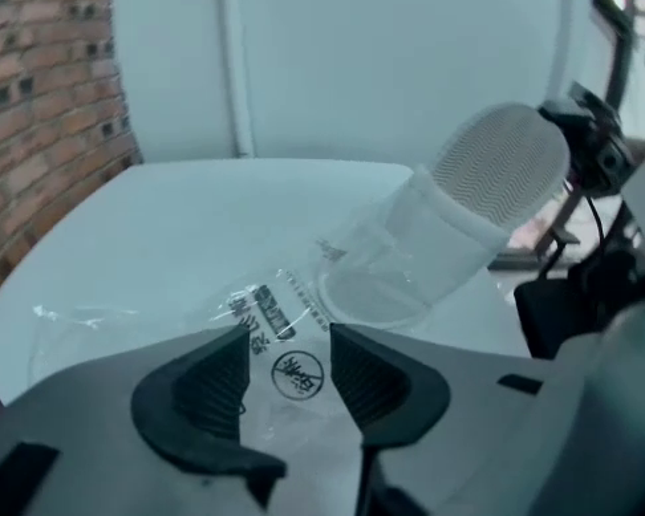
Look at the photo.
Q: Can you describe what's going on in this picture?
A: A gripper with two black ribbed jaws is held over a white table with a clear plastic bag printed with dark characters. A white object with a rounded, wavy-ridged surface also rests there. Behind the table are a pale wall and, to the left, a brick wall.
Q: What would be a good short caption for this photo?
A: A gripper with black jaws reaches over a clear printed bag on a white table.
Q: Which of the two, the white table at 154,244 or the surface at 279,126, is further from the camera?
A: surface at 279,126
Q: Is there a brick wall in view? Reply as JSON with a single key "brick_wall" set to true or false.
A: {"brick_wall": true}
